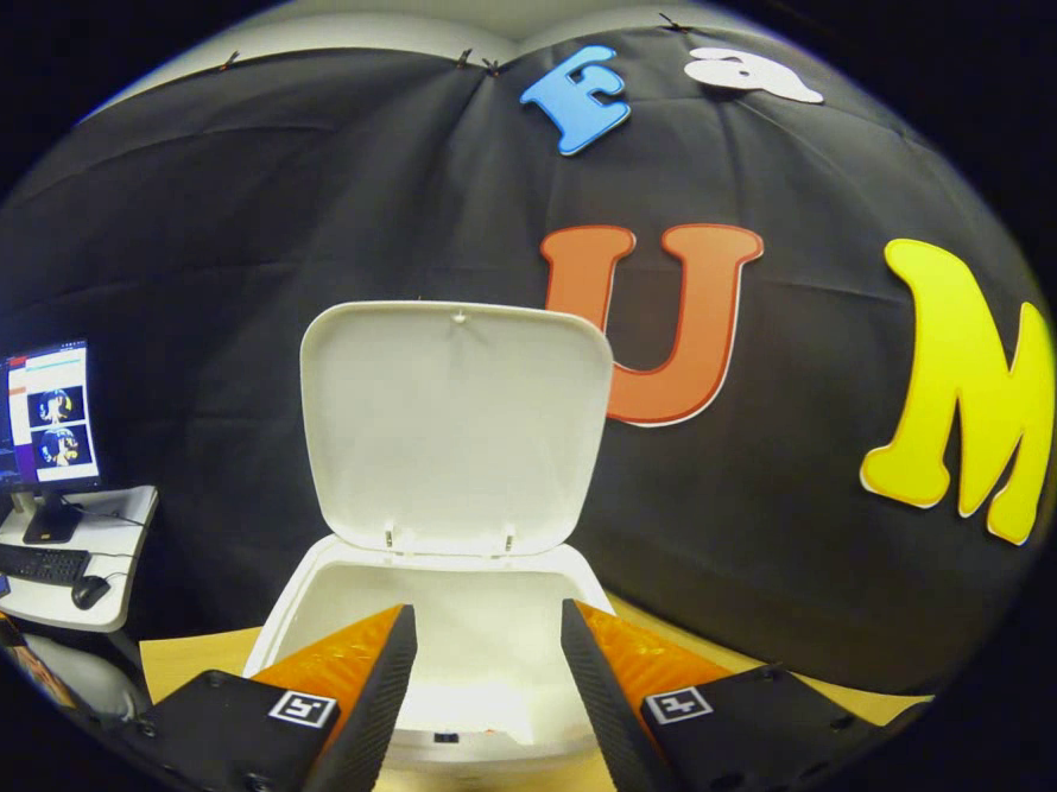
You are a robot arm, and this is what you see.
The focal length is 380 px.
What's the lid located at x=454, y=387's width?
around 19.0 cm

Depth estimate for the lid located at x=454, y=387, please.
around 22.1 cm

